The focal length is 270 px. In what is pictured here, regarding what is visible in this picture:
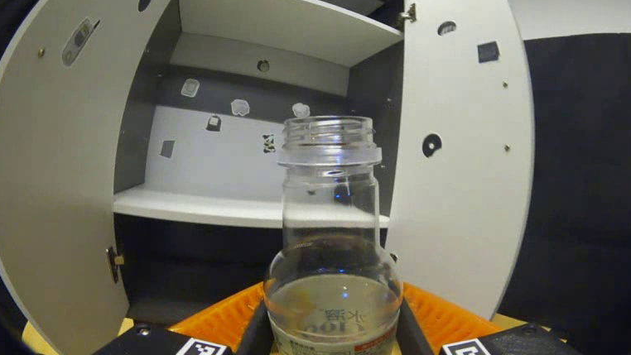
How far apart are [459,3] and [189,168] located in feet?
2.185

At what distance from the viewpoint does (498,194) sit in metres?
0.267

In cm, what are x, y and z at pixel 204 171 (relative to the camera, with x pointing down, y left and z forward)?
(-1.3, 25.4, 56.6)

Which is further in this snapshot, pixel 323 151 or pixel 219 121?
pixel 219 121

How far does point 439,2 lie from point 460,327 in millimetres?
556

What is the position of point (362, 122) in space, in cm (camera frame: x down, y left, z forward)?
(-2.3, -1.7, 9.5)

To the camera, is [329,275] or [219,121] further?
[219,121]

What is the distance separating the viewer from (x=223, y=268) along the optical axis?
0.547 meters

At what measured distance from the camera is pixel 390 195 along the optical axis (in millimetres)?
471

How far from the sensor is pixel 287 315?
0.095 metres

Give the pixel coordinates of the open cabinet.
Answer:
[270, 203]

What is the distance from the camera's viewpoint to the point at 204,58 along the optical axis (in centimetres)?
54.3

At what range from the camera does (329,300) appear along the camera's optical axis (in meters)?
0.091

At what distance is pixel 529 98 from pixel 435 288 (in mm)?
325

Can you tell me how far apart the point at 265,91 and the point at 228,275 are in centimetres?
49.4

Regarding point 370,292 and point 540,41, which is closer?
point 370,292

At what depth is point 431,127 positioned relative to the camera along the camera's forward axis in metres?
0.385

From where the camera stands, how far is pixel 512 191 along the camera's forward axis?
0.248 metres
